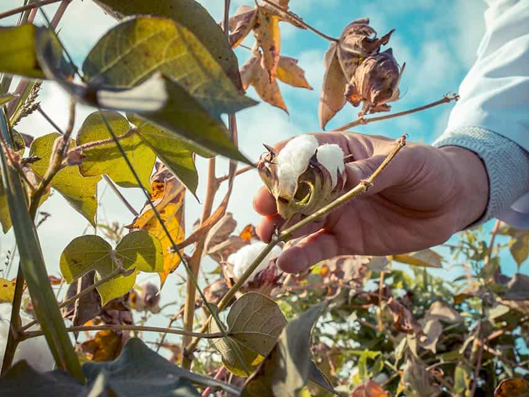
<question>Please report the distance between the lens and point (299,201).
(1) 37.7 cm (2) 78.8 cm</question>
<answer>(1)</answer>
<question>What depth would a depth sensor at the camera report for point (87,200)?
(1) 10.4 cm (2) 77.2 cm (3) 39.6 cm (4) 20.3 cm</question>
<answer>(3)</answer>
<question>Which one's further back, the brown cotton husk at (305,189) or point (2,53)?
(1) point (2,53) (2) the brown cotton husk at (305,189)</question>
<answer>(2)</answer>
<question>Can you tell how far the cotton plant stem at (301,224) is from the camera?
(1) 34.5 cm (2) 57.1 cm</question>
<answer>(1)</answer>
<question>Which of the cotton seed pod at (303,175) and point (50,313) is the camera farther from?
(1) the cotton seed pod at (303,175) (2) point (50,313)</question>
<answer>(1)</answer>
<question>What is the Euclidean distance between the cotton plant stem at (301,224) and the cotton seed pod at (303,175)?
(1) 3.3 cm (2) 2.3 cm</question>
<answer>(1)</answer>
